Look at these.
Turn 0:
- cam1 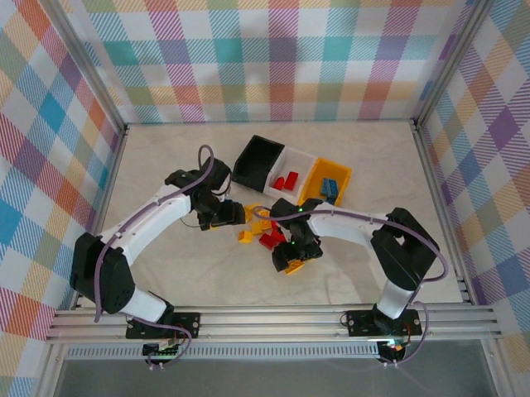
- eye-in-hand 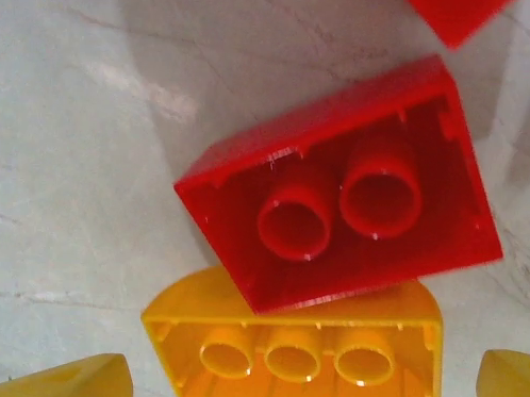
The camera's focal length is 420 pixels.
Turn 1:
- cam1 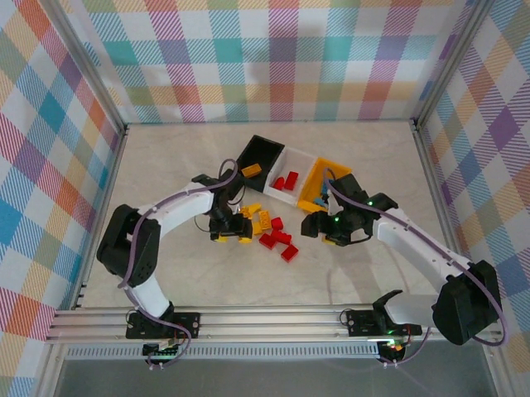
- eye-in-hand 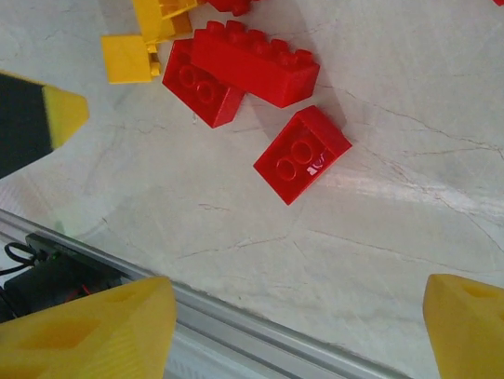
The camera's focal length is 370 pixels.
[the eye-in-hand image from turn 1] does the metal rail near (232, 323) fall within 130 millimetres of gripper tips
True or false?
false
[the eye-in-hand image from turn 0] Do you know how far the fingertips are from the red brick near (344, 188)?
about 47 millimetres
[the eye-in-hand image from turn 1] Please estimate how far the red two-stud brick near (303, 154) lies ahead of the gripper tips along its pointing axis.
about 110 millimetres
